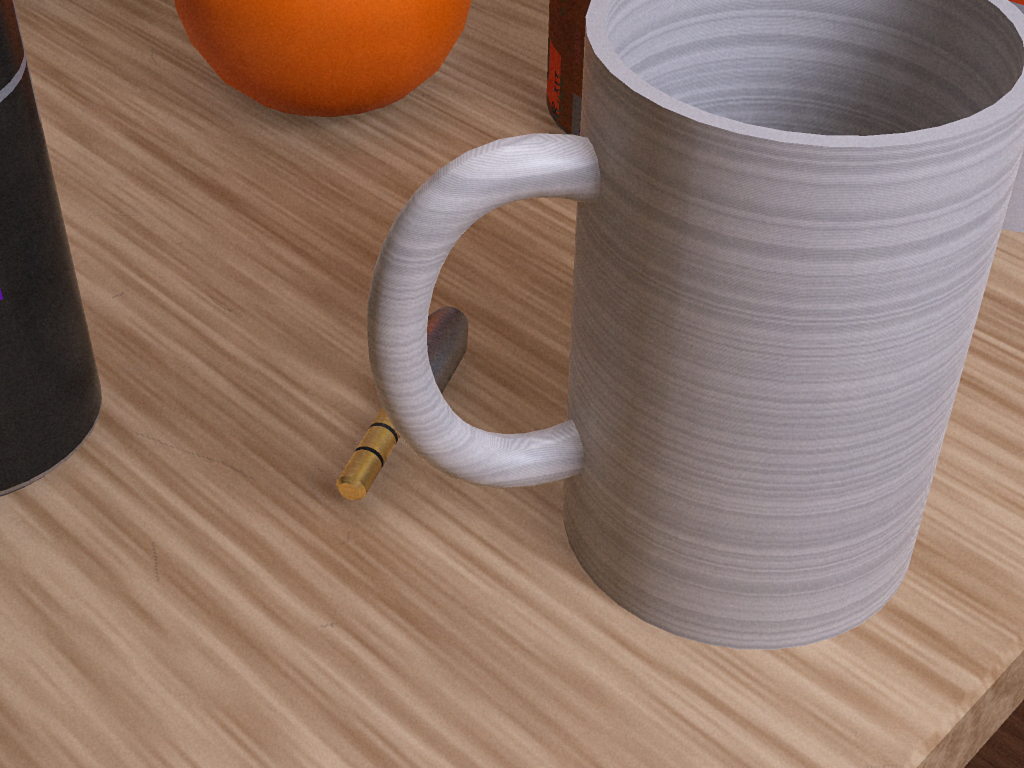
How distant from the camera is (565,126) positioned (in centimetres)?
39.2

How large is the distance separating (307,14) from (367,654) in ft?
0.563

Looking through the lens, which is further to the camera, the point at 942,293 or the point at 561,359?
the point at 561,359

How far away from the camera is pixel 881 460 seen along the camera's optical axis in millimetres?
238

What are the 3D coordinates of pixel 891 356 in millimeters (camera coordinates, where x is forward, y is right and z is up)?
(222, 58, 4)

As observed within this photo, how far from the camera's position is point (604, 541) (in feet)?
0.870

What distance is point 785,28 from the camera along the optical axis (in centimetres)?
25.6

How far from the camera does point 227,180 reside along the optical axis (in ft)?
1.250

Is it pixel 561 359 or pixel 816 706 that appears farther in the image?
pixel 561 359

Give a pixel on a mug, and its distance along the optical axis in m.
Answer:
[741, 298], 0.214 m

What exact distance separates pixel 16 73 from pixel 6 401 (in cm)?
6.2

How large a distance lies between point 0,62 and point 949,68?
0.522ft

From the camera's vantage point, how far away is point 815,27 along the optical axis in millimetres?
255

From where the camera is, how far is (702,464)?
0.779 ft

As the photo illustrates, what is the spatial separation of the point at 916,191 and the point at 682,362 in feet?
0.148

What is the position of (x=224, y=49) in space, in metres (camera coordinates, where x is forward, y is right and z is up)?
(0.372, -0.074, 0.086)

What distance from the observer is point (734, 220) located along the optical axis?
0.677 ft

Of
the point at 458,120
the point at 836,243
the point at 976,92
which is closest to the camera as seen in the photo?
the point at 836,243
